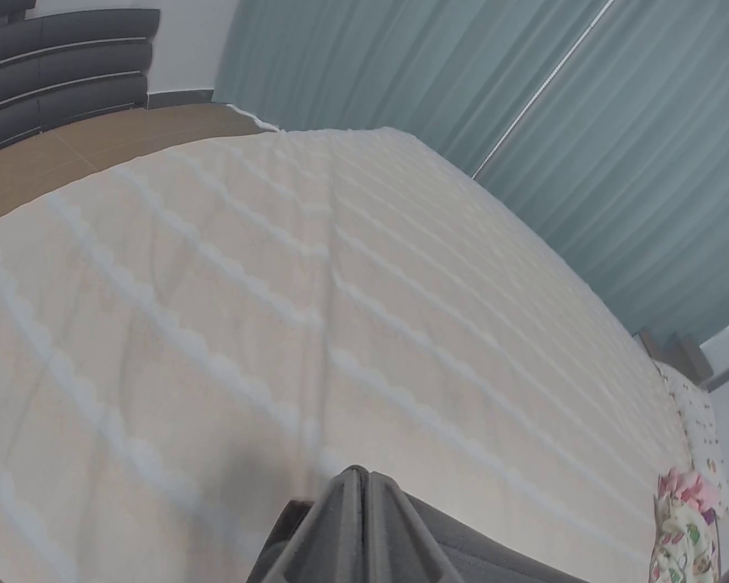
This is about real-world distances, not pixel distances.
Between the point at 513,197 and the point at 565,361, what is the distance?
42.42 inches

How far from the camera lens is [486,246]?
0.568 meters

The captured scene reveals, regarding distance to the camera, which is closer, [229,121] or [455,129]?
[455,129]

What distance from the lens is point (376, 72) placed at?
1228 millimetres

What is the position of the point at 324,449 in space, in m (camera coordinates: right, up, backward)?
(-0.026, -0.102, -0.166)

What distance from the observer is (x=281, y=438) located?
16.0cm

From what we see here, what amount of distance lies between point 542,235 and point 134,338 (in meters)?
1.570

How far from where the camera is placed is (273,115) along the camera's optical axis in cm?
155.8

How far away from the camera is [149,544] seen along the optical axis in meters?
0.087

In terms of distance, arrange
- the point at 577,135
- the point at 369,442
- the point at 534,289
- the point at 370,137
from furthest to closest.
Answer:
the point at 577,135 > the point at 370,137 > the point at 534,289 > the point at 369,442

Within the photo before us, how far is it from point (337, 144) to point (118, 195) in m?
0.445

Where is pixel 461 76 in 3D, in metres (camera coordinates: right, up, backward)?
(0.427, 0.973, -1.097)

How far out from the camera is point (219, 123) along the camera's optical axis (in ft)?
4.854

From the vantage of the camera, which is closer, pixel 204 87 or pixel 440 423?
pixel 440 423

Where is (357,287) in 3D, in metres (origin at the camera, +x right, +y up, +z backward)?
(-0.007, 0.004, -0.291)

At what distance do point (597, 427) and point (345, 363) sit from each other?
0.443 meters

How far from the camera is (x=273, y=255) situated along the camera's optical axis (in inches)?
10.58

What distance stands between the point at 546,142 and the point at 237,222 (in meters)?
1.374

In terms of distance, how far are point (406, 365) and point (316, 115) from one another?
1.620m

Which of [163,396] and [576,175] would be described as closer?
[163,396]

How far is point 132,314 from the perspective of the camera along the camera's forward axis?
0.166 meters

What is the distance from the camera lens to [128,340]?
154 millimetres

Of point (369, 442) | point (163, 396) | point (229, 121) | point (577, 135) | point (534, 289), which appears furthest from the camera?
point (229, 121)
